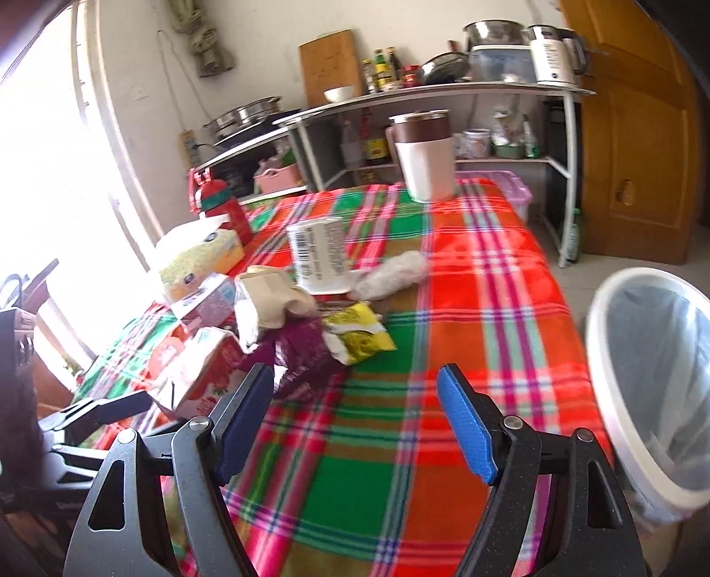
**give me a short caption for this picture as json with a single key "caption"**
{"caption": "a robot gripper over a plaid-covered table with packets and containers in a kitchen"}

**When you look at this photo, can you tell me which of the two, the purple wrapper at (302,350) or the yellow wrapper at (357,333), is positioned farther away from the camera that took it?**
The yellow wrapper.

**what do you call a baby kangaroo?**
a joey

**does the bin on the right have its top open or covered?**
open at the top

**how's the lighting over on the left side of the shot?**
it's very bright there, with the window area blown out to white.

